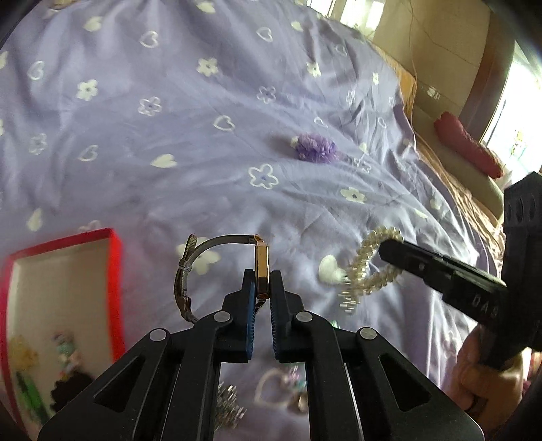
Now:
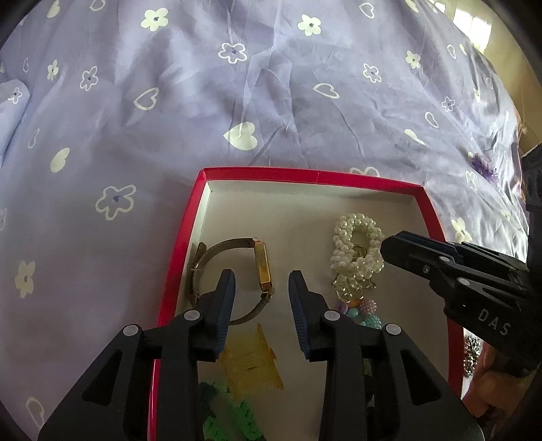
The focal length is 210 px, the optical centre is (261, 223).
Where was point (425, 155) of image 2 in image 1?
[164, 180]
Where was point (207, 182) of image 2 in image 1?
[14, 262]
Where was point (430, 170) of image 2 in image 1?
[160, 197]
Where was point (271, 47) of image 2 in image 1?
[61, 127]
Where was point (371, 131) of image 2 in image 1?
[108, 181]
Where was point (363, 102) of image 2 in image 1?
[118, 149]
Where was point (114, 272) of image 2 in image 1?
out of view
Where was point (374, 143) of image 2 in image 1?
[106, 194]
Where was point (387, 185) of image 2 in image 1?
[85, 239]
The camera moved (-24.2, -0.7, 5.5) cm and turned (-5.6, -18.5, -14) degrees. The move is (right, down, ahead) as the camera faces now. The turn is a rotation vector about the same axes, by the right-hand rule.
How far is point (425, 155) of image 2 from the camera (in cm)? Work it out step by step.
Match in image 1: (164, 180)
Lens distortion: too large to triangulate
Depth by eye ≈ 20.8 cm
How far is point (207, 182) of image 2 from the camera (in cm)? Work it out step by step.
Match in image 1: (14, 262)
Lens distortion: too large to triangulate
Depth by eye ≈ 17.3 cm
